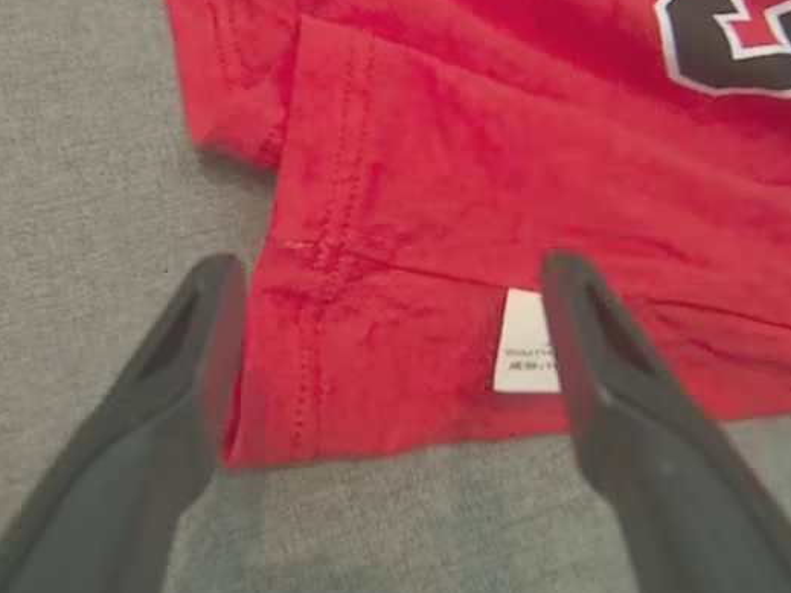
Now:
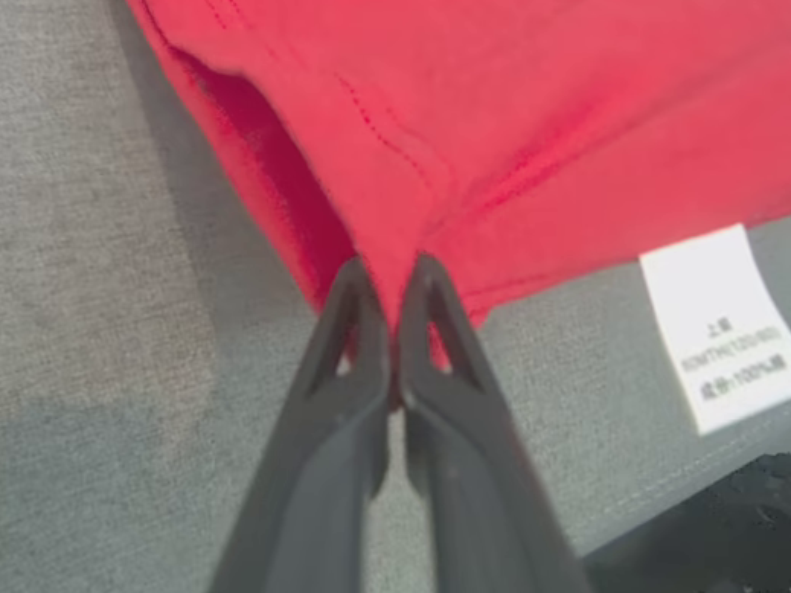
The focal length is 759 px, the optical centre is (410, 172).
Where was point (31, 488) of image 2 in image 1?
out of view
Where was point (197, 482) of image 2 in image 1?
out of view
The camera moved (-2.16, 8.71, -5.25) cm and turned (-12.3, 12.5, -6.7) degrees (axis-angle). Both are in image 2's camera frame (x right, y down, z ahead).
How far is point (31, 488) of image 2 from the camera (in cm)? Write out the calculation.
Same point in image 1: out of view, so can't triangulate
Depth: about 16.5 cm
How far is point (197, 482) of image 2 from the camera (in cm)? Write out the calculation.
Same point in image 1: out of view, so can't triangulate
Depth: about 18.0 cm
